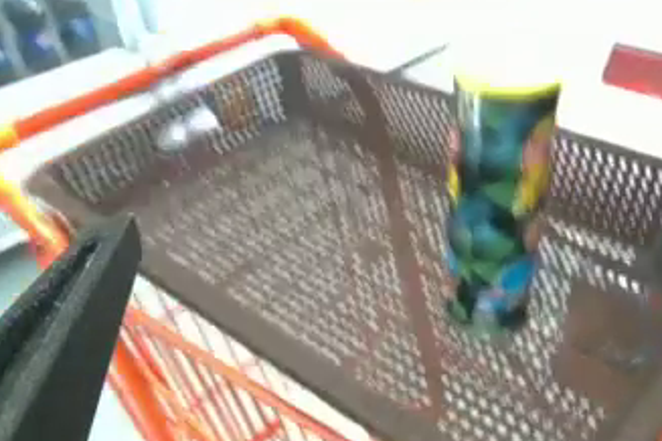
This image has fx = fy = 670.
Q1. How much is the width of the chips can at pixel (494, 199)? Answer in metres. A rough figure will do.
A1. The chips can at pixel (494, 199) is approximately 0.06 metres in width.

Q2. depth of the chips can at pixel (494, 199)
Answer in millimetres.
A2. Measured from the camera, the chips can at pixel (494, 199) is 431 millimetres away.

